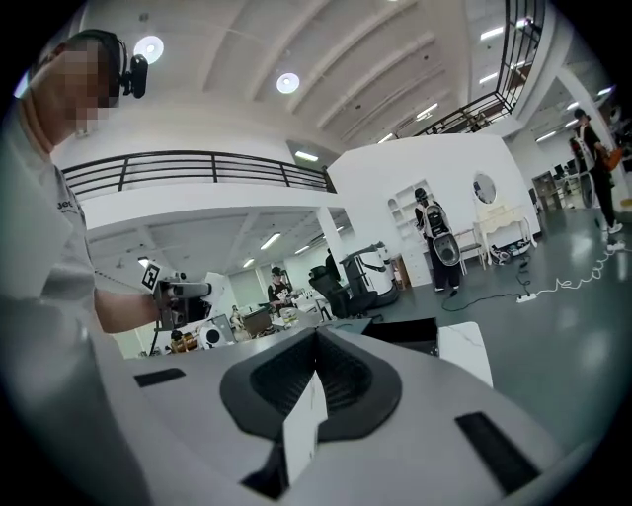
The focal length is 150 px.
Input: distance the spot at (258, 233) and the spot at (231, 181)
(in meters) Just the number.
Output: 1.79
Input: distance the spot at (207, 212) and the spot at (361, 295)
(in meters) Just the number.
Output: 2.58
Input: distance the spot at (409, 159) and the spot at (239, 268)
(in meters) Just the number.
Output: 6.84
